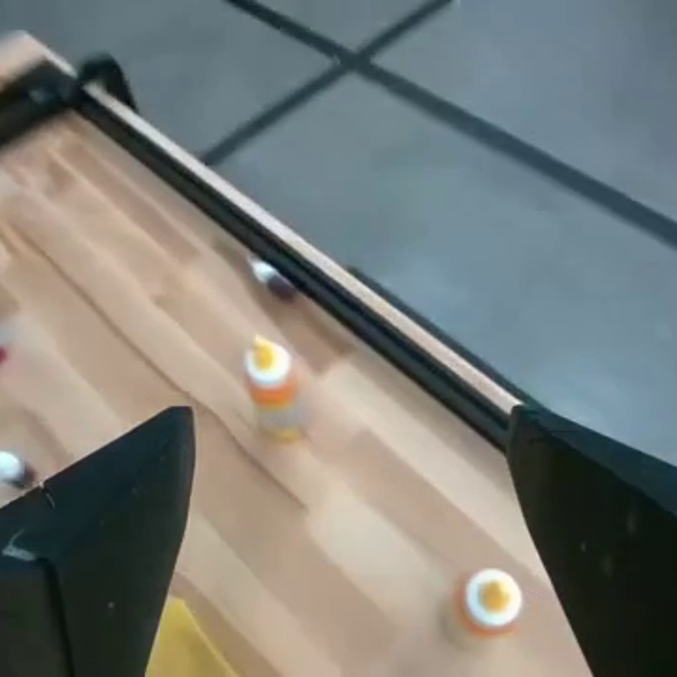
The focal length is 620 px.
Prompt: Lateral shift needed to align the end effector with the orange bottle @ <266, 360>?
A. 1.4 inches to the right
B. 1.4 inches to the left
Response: B

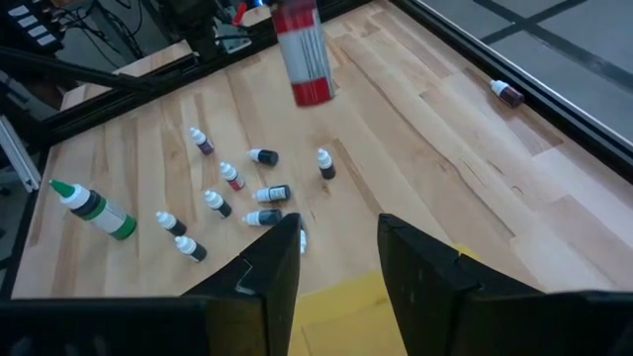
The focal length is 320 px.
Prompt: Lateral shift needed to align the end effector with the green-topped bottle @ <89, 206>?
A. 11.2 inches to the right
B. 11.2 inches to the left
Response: B

